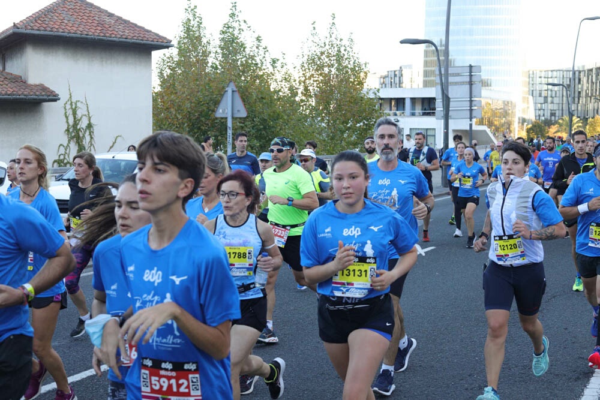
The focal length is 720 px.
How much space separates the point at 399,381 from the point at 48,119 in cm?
2453

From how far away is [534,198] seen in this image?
17.8 ft

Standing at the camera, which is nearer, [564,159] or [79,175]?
[79,175]

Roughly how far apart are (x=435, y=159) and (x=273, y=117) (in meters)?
15.2

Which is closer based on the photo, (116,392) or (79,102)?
(116,392)

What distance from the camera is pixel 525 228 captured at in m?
5.20

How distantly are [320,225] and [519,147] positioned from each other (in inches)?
79.0

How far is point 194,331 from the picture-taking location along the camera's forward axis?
2.53 meters

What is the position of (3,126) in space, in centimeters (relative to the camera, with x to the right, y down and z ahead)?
(-1068, -266, 2595)

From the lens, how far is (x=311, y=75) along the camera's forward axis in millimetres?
39375

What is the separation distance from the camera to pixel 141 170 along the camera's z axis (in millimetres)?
2627

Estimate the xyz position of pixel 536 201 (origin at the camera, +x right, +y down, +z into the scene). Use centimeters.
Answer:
(178, 1, 541)

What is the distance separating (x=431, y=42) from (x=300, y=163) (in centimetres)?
1455

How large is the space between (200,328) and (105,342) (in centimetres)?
33

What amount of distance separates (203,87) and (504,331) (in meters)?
23.2

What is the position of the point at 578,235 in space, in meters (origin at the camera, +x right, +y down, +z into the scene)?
(2.60, 0.34, 6.72)

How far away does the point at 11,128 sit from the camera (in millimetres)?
26219

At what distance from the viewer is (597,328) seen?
6395 mm

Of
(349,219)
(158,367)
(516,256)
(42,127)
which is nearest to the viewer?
(158,367)

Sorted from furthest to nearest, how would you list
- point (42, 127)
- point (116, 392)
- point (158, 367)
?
point (42, 127) → point (116, 392) → point (158, 367)

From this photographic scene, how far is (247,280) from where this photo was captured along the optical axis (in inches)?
196

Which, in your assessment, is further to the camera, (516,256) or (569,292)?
(569,292)

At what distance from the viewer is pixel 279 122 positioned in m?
28.2
